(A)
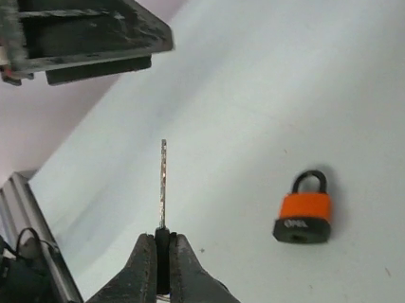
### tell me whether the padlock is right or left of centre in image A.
right

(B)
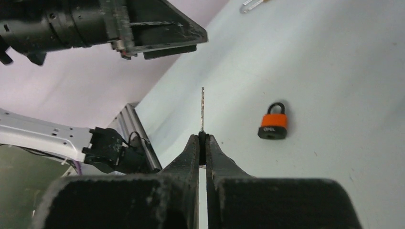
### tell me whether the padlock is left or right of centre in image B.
right

